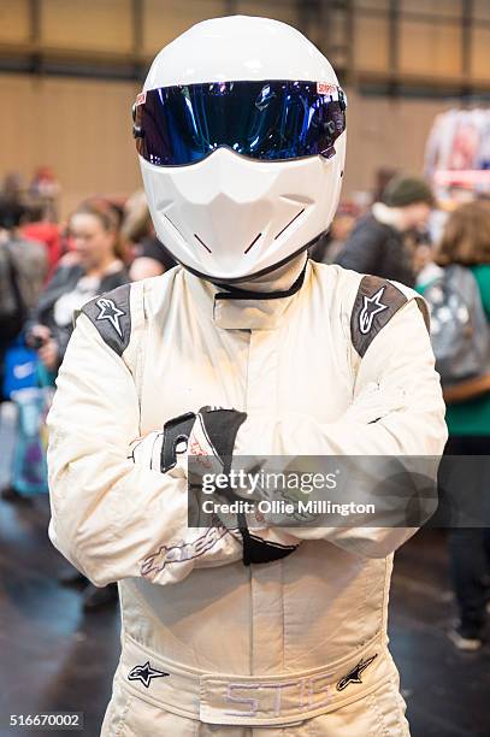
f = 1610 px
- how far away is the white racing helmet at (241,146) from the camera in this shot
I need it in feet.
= 7
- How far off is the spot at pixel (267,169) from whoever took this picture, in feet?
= 7
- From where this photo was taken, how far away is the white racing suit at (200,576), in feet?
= 7
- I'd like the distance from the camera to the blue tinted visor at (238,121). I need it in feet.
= 7
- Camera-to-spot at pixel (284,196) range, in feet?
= 7
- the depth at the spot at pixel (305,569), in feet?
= 7
